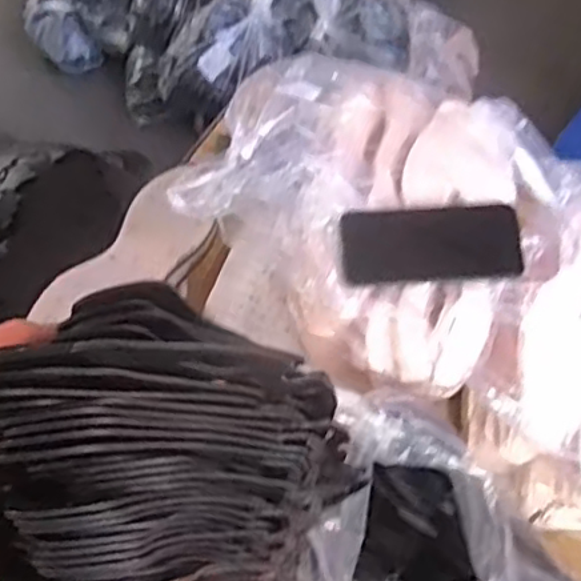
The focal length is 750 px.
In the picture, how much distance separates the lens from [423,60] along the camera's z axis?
1.723m

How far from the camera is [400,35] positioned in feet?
5.572

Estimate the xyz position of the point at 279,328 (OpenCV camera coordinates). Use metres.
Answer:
(-0.012, 0.044, 0.802)

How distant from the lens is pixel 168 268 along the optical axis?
2.505 ft

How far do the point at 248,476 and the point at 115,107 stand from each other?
1692 millimetres

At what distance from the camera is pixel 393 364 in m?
0.679

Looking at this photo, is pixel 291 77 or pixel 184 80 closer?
pixel 291 77

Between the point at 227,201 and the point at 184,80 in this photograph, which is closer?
the point at 227,201

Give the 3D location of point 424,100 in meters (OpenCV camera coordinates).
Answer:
(0.138, -0.192, 0.803)

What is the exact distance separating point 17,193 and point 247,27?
2.189 feet

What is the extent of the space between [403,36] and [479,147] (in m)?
1.051

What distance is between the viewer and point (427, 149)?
0.751 metres

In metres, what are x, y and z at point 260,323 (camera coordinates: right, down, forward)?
(-0.032, 0.038, 0.800)

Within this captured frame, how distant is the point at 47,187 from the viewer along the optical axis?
1257 mm

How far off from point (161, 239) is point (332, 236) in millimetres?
183

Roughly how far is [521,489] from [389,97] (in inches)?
16.62

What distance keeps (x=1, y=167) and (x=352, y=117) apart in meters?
0.752

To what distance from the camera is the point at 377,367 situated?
68.4cm

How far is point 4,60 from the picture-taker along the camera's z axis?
1.860 metres

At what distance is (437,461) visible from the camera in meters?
0.571
